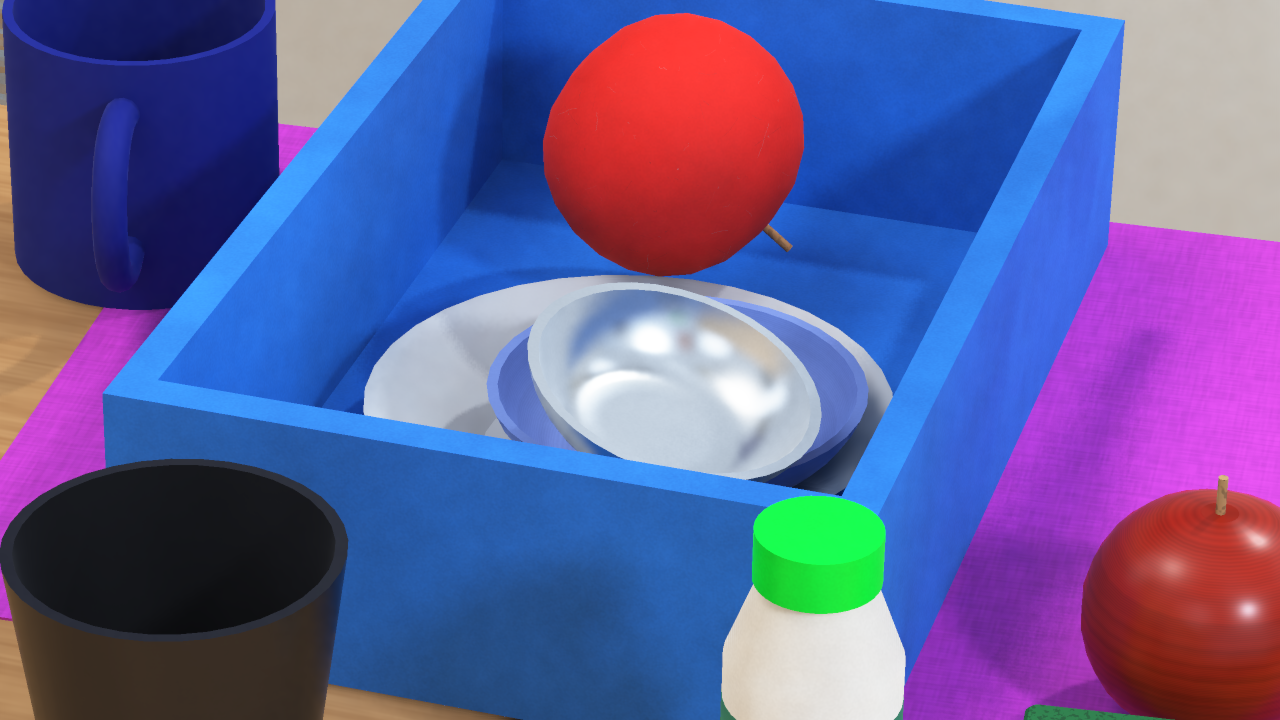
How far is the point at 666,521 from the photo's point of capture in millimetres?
1147

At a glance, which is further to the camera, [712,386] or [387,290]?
[387,290]

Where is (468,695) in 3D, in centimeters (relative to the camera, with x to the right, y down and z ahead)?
(-4.4, 8.5, 119.0)

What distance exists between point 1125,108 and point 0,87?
152.1 centimetres

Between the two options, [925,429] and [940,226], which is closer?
[925,429]

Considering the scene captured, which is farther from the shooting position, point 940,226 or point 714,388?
point 940,226

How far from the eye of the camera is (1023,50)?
1383 mm

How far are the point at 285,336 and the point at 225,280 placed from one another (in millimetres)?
50

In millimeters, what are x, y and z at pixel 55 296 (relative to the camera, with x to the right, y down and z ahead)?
(-172, -19, 1379)

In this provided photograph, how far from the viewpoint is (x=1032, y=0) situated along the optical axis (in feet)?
7.416

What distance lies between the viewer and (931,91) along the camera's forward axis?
139.9 cm

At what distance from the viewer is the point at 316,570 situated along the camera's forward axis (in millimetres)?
1114

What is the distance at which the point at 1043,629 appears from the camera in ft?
4.034

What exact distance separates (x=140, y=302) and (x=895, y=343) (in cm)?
22.1

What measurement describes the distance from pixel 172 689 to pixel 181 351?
0.153 m

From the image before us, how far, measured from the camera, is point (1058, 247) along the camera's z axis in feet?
4.363

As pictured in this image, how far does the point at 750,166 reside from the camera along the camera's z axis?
51.85 inches
